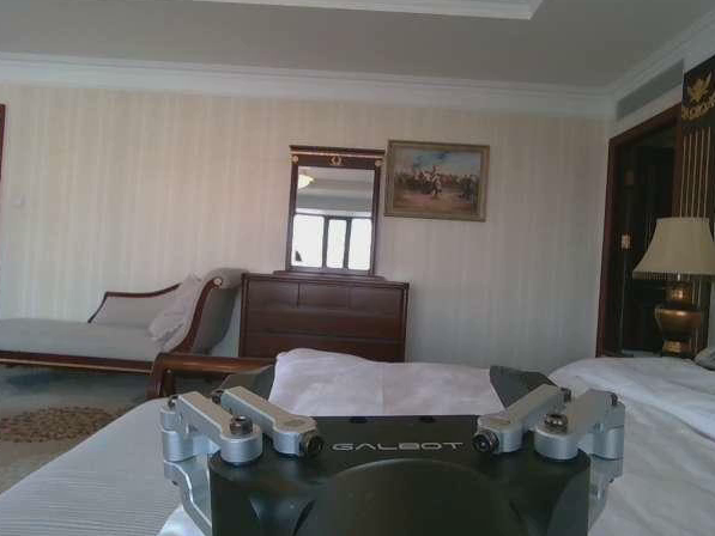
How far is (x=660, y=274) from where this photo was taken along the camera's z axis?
232.6 centimetres

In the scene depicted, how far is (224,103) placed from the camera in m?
3.609

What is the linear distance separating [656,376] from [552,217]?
231.5cm

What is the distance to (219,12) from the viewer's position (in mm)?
2793

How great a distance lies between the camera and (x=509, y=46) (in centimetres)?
301.1

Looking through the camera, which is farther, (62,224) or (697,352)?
(62,224)

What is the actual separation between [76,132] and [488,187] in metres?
3.195

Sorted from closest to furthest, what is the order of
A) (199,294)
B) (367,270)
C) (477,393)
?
(477,393) → (199,294) → (367,270)

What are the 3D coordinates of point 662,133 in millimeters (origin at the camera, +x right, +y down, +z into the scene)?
(2090, -923, 3197)

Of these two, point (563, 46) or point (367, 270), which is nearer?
point (563, 46)

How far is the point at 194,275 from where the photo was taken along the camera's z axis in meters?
3.527

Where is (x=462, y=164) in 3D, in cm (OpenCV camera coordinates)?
(80.7, -79.5, 361.0)

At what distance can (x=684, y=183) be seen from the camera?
8.771 ft

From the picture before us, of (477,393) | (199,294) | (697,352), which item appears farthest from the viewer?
(199,294)

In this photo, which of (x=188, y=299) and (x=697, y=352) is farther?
(x=188, y=299)

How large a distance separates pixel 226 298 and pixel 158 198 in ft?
3.468

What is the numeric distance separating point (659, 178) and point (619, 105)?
62.7 centimetres

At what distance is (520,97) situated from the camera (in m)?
3.615

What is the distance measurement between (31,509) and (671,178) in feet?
12.429

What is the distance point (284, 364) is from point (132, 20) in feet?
8.554

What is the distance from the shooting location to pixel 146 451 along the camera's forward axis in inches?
46.86

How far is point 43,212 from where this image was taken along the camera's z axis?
3595 millimetres

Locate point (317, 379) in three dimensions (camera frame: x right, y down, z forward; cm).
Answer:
(-11.3, 32.0, 135.4)
